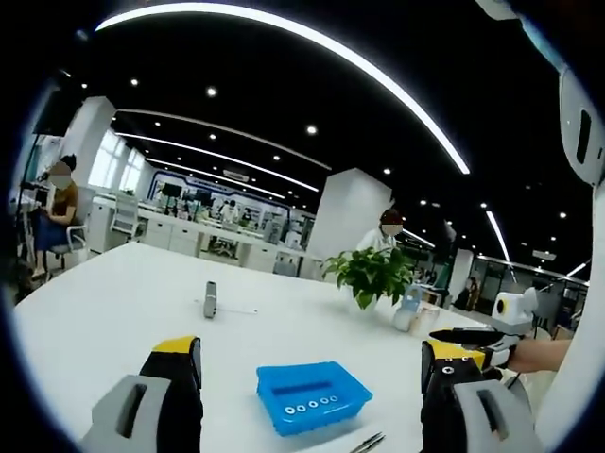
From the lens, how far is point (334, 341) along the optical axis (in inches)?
21.34

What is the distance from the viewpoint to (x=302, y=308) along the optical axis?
0.76 metres

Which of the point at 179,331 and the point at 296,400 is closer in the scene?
the point at 296,400

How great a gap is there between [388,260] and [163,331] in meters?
0.81

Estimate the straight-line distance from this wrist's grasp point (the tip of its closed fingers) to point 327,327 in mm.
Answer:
568

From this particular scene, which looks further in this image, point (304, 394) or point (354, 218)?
point (354, 218)

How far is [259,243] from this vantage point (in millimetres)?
2737

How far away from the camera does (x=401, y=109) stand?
5.569 feet

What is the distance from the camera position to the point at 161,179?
4.78m

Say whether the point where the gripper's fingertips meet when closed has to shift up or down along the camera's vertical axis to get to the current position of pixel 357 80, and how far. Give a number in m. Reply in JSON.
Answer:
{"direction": "up", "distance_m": 1.750}

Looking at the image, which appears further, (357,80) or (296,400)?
(357,80)

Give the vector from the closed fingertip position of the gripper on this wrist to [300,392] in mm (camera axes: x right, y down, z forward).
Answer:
(-28, 211, 171)

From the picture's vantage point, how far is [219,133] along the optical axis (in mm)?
3350

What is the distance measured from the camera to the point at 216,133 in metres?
3.34

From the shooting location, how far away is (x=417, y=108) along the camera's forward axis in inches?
47.52

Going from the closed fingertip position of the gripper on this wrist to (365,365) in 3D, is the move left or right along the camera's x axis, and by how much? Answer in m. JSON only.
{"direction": "right", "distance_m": 0.130}

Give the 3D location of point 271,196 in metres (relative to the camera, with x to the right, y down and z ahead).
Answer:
(-1.150, -1.288, 5.316)

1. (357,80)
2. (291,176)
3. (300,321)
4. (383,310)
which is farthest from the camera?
(291,176)

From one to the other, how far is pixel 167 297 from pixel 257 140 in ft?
12.00

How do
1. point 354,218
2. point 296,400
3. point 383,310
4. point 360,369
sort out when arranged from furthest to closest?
point 354,218, point 383,310, point 360,369, point 296,400

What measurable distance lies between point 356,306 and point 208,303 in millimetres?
615

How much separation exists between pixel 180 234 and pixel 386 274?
243.6 cm

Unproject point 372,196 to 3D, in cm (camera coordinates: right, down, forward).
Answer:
(103.7, -81.4, 330.7)

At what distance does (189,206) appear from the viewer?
4.67m

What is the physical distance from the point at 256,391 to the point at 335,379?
0.507 feet

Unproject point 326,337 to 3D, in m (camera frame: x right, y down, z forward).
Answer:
(0.040, 0.285, 0.556)
